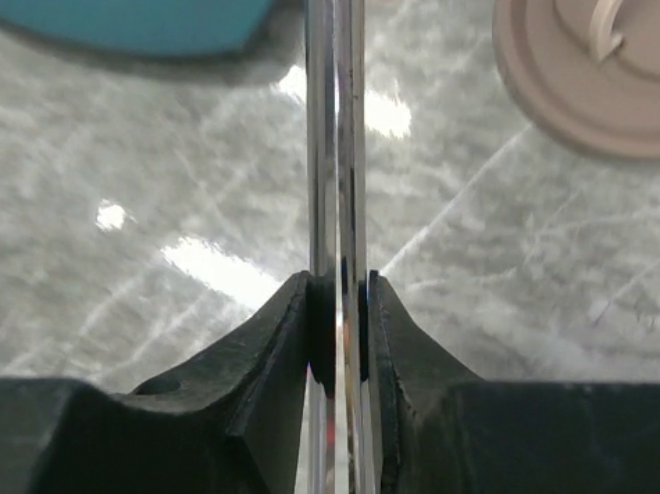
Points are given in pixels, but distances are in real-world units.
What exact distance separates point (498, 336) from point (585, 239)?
0.054 m

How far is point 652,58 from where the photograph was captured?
195mm

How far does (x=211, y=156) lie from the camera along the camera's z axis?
0.834ft

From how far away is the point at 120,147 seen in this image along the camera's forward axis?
10.42 inches

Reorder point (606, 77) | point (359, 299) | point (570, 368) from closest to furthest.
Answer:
point (359, 299), point (606, 77), point (570, 368)

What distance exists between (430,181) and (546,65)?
65 mm

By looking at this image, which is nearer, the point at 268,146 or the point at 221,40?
the point at 221,40

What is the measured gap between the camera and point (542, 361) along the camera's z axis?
0.225 meters

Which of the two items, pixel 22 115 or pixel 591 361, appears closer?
pixel 591 361

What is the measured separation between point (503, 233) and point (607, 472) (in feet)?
0.671

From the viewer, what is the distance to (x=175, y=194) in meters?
0.259

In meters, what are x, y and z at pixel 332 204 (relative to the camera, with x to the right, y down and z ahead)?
(0.001, -0.010, 0.124)

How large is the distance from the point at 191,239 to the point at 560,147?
169 millimetres

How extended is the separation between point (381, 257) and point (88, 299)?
145 millimetres

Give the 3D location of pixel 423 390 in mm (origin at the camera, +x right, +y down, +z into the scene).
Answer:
(12, 19, 73)

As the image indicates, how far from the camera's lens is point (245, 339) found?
0.325ft

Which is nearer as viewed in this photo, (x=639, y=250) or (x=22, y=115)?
(x=639, y=250)

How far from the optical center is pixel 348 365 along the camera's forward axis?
0.127 meters

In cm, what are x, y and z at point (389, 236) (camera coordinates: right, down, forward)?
(2.6, -0.5, 23.7)

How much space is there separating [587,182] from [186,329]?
189 millimetres

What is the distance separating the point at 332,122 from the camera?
4.68 inches

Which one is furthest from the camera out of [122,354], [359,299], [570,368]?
[122,354]

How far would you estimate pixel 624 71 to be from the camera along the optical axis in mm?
201
